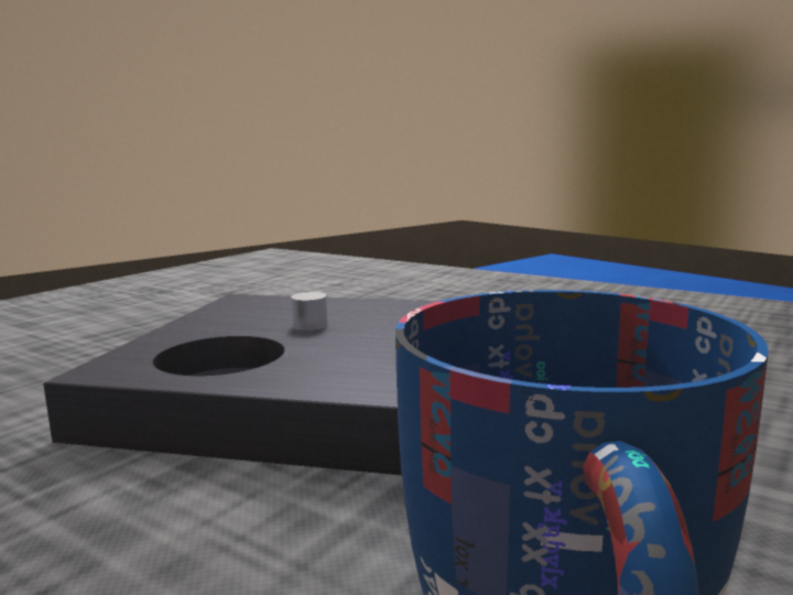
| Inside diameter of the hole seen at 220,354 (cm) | 5.2 cm |
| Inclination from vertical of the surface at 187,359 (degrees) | 0 degrees |
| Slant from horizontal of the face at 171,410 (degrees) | 90 degrees |
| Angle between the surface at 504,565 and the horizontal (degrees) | 86 degrees |
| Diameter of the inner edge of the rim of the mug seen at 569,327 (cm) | 7.0 cm |
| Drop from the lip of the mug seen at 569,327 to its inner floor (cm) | 6.2 cm |
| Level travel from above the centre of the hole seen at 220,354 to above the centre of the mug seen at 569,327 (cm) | 16.5 cm |
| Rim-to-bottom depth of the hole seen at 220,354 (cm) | 1.5 cm |
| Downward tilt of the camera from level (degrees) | 13 degrees |
